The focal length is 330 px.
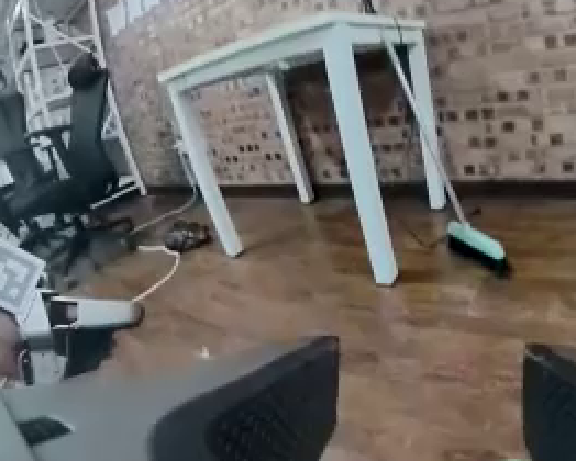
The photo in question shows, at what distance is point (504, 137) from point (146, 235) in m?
1.908

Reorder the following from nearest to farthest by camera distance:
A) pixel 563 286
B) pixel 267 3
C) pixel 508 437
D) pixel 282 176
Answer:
pixel 508 437 → pixel 563 286 → pixel 267 3 → pixel 282 176

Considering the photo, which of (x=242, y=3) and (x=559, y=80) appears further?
(x=242, y=3)

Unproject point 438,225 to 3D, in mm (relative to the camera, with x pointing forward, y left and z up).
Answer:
(1103, -524, 9)

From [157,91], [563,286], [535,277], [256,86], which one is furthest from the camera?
[157,91]

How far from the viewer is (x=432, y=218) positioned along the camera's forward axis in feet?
3.819

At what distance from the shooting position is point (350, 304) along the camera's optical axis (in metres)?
0.914

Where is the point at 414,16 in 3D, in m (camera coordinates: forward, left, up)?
(0.984, -0.398, 0.776)

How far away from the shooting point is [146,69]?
222.8 centimetres

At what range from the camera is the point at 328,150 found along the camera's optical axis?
153.6 centimetres

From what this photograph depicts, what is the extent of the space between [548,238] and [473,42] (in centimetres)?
72.7

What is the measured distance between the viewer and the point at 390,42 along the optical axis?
79.0 cm

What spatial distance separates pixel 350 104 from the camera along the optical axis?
0.744 meters

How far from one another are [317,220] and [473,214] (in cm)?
67.4

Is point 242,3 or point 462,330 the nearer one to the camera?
point 462,330

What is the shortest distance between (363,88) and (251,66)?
570 millimetres

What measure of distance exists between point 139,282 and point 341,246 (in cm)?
87.8

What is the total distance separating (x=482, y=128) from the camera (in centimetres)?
101.3

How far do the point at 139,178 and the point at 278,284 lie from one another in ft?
7.382

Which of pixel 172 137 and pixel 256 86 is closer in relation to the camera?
pixel 256 86

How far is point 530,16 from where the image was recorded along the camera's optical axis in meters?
0.715

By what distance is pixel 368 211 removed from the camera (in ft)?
2.813

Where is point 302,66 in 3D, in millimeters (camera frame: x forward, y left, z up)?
(1411, -25, 718)
